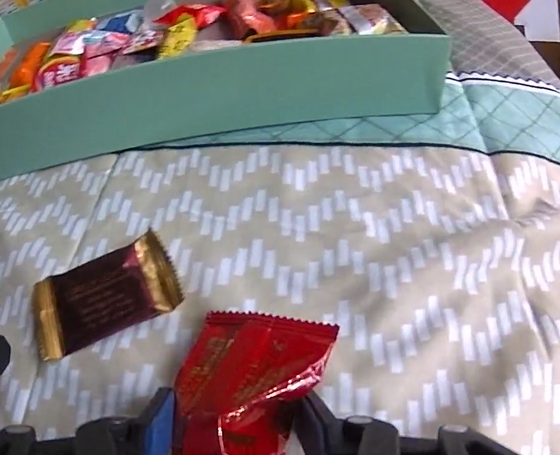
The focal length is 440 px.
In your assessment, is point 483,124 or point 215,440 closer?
point 215,440

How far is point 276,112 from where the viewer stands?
26.9 cm

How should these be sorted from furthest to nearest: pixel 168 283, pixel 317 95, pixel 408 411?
pixel 317 95, pixel 168 283, pixel 408 411

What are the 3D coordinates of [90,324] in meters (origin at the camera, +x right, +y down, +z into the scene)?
(-0.088, 0.043, 0.188)

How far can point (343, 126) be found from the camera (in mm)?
273

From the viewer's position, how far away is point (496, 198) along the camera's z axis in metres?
0.230

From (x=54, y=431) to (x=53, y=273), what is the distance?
88 mm

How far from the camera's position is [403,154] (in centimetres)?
25.4

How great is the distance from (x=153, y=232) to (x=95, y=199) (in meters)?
0.064

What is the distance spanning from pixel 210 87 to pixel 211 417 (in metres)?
0.190

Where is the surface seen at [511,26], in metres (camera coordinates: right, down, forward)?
(0.252, -0.226, 0.398)

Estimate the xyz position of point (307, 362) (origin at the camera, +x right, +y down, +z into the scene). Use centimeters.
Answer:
(0.9, 4.3, 13.6)

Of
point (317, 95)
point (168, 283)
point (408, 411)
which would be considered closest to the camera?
point (408, 411)

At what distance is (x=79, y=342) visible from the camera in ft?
0.602

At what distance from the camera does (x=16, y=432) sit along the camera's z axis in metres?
0.073

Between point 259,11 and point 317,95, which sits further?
point 259,11

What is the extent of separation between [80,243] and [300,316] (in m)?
0.130

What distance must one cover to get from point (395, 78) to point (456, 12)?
8.38 inches

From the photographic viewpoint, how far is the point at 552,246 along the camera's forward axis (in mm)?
203

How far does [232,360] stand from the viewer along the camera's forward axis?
0.141 metres

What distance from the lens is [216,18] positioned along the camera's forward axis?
1.240 feet

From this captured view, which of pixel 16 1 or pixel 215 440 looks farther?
pixel 16 1

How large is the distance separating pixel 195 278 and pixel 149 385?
5.8cm
